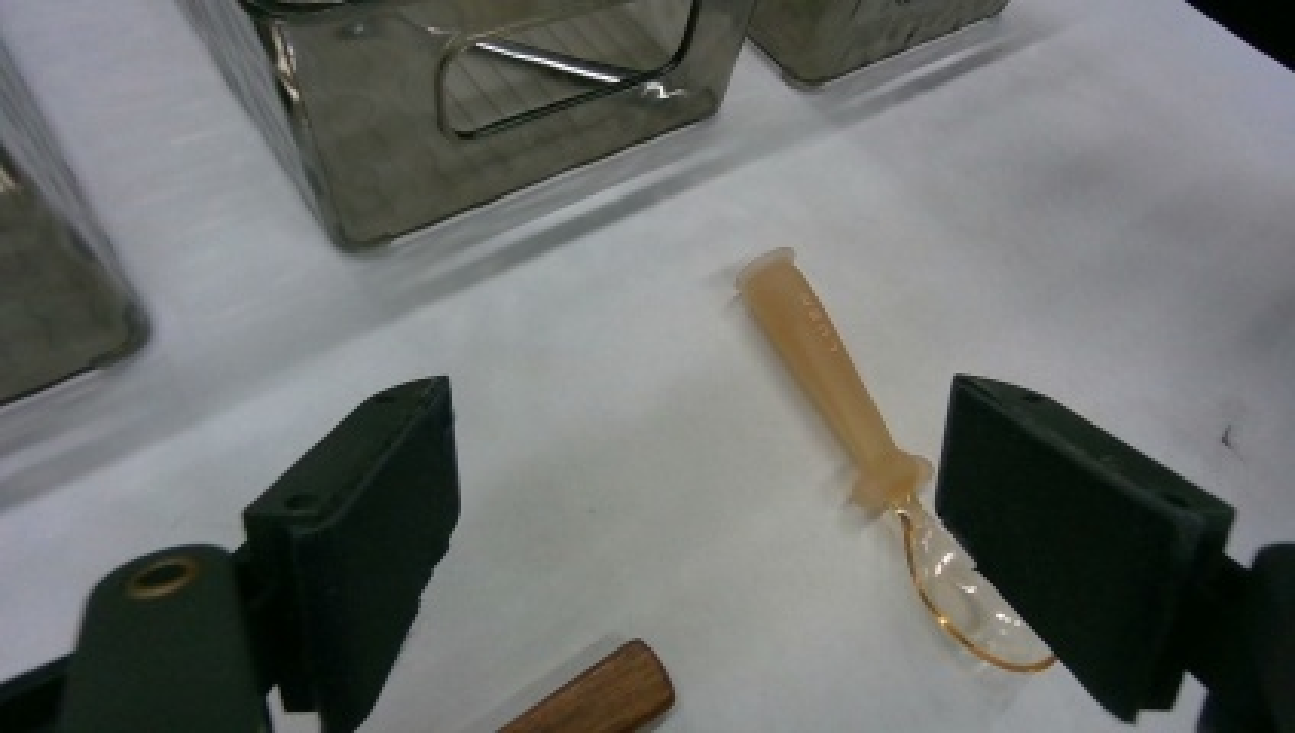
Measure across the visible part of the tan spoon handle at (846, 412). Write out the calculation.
Physical size: about 8.1 cm
Opposite edges: (750, 263), (903, 499)
Size in the image = sqrt((903 - 750)^2 + (499 - 263)^2) = 281 px
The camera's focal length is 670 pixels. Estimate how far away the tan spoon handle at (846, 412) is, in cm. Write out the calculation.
Depth = focal length * physical size / size in the image = 670 * 8.1 / 281 = 19.3 cm
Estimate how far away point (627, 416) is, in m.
0.185
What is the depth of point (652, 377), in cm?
19.3
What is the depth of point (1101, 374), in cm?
22.6
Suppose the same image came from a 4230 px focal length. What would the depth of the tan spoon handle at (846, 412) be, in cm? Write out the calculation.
Depth = focal length * physical size / size in the image = 4230 * 8.1 / 281 = 121.9 cm
